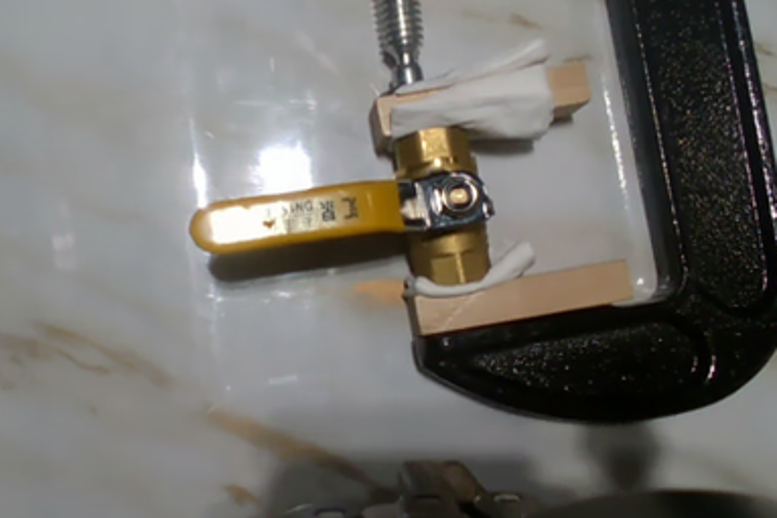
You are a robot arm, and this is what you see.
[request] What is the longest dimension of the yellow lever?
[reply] 6.6 cm
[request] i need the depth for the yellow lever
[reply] 28.5 cm
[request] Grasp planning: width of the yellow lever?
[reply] 1.5 cm
